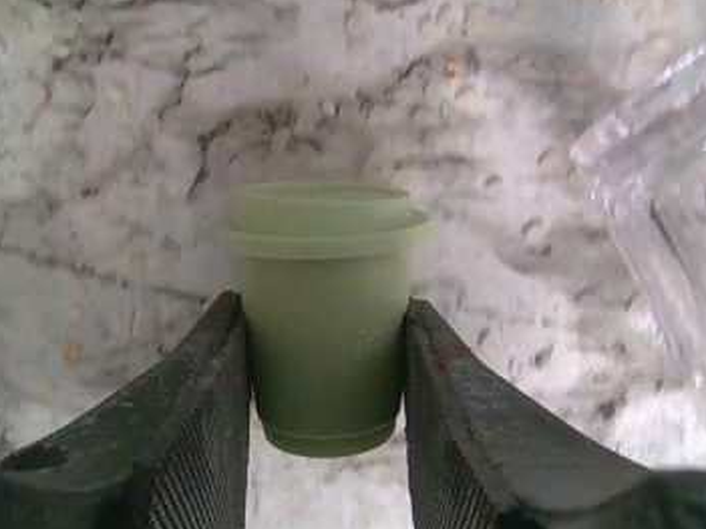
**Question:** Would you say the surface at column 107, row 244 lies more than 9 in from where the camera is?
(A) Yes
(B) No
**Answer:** B

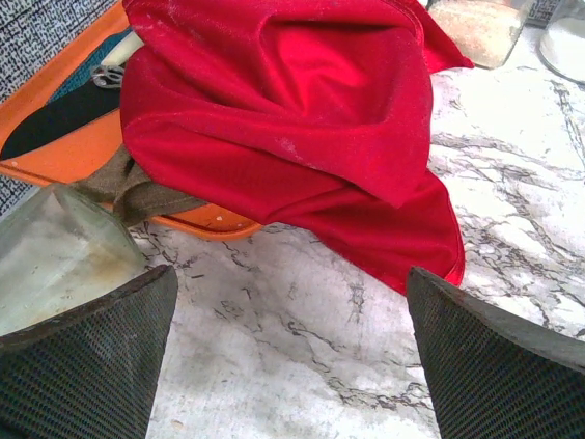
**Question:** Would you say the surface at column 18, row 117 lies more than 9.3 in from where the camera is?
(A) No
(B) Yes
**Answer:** B

